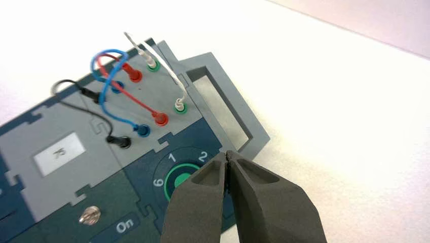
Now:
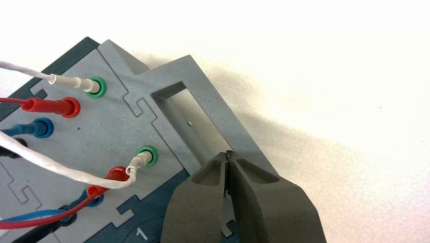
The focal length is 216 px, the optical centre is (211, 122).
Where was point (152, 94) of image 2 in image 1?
[187, 72]
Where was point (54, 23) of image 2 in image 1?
[113, 34]
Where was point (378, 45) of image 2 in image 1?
[329, 64]
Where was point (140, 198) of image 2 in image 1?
[173, 134]
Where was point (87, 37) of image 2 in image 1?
[151, 38]
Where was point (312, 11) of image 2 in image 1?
[286, 40]
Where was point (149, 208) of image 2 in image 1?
[178, 140]
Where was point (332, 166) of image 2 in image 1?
[301, 144]
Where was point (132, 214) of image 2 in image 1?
[167, 144]
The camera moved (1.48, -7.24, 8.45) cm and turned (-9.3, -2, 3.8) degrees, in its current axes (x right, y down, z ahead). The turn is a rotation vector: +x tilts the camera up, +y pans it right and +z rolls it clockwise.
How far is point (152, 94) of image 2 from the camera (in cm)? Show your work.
In image 1: (187, 72)
Lens distortion: small
Without the rotation = (187, 72) rotated by (9.3, 2, -3.8) degrees = (189, 35)
Disparity in y = 35 - 94 = -59 px
Pixels from centre = 35 - 122 = -87 px
Depth = (focal length * move down - pixels from centre * move ahead) / disparity = (216 * (-7.24) - (-87) * 8.45) / (-59) = (-1563.84 - (-735.15)) / (-59) = -828.69 / (-59) = 14.0 cm
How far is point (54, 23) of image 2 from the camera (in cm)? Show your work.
In image 1: (113, 34)
Lens distortion: small
Without the rotation = (113, 34) rotated by (9.3, 2, -3.8) degrees = (107, -1)
Disparity in x = 107 - 54 = 53 px
Pixels from centre = 107 - 211 = -104 px
Depth = (focal length * move right - pixels from centre * move ahead) / disparity = (216 * 1.48 - (-104) * 8.45) / 53 = (319.68 - (-878.8)) / 53 = 1198.48 / 53 = 22.6 cm
